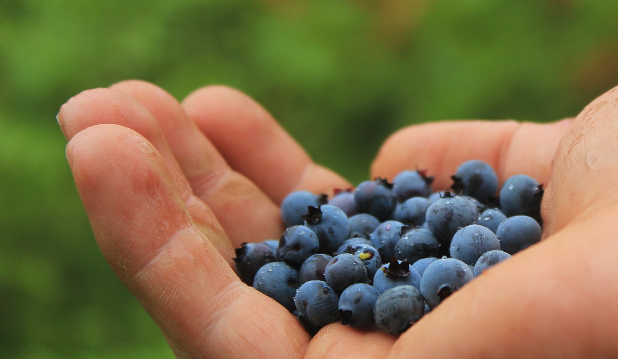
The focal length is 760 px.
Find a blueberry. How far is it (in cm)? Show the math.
Location: (399, 308)
Edges: (377, 325), (419, 293)
Apparent span = √((419 - 377)² + (325 - 293)²) = 53 px
True span ≈ 1.1 cm
Distance = focal length · true span / apparent span = 760 · 1.1 / 53 = 15.8 cm
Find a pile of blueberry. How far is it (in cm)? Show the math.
Location: (390, 246)
Edges: (244, 281), (538, 207)
Apparent span = √((538 - 244)² + (281 - 207)²) = 303 px
True span ≈ 7.2 cm
Distance = focal length · true span / apparent span = 760 · 7.2 / 303 = 18.1 cm
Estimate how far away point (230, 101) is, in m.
0.247
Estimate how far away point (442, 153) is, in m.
0.245
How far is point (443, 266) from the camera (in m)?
0.156
